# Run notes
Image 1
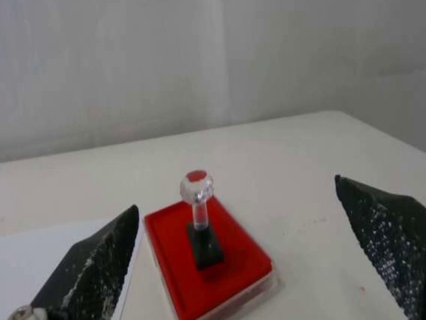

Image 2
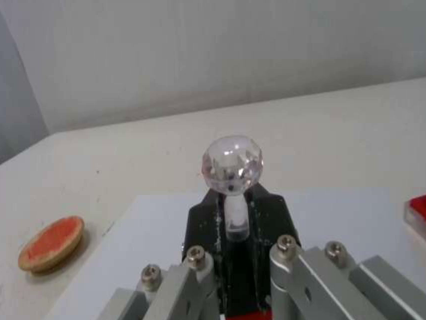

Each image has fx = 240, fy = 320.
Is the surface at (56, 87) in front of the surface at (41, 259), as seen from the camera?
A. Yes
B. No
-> B
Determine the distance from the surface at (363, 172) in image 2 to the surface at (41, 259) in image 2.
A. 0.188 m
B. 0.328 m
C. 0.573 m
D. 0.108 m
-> B
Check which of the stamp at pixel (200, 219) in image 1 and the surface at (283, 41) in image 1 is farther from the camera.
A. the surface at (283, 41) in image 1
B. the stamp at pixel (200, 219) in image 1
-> A
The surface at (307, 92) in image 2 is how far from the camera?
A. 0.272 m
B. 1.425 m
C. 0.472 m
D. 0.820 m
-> C
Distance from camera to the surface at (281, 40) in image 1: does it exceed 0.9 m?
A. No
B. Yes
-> A
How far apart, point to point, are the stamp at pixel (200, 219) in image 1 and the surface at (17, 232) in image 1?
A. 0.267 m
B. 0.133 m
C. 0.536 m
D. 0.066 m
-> A
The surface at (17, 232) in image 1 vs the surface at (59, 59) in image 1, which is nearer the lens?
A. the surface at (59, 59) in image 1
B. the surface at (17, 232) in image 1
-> B
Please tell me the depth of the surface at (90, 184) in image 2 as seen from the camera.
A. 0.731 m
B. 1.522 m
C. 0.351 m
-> C
